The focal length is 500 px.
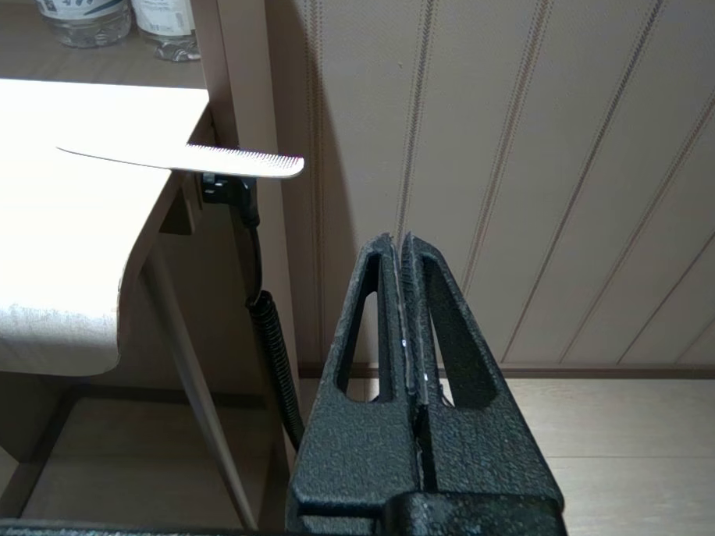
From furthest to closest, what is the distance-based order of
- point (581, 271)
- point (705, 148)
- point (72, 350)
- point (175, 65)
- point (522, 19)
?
1. point (581, 271)
2. point (705, 148)
3. point (522, 19)
4. point (175, 65)
5. point (72, 350)

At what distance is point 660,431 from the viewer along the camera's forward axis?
1.101 metres

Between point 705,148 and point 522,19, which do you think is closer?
point 522,19

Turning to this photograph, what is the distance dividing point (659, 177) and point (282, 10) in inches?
22.55

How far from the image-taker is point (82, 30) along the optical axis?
0.459 meters

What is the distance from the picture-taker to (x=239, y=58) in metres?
0.428

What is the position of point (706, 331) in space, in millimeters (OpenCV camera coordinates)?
(733, 133, 1049)

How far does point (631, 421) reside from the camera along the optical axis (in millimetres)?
1112

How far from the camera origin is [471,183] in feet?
2.408

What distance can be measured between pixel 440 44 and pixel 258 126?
0.751ft

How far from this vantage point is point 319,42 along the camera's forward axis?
0.564 meters

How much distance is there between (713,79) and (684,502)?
2.778 feet

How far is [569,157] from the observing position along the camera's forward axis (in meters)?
0.695

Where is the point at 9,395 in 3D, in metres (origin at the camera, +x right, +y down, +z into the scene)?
(-0.656, 0.241, 0.938)

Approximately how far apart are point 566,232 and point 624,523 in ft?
2.033

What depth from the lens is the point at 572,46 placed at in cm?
57.3

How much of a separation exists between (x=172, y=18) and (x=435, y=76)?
302 mm

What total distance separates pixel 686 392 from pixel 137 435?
1.233 meters

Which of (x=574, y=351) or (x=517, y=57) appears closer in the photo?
(x=517, y=57)

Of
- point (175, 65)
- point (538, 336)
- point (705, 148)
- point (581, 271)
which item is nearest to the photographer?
point (175, 65)

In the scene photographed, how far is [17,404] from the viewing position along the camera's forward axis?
3.149 feet

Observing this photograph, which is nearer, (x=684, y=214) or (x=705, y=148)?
(x=705, y=148)

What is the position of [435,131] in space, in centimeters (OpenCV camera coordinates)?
(10.3, -18.1, 66.2)
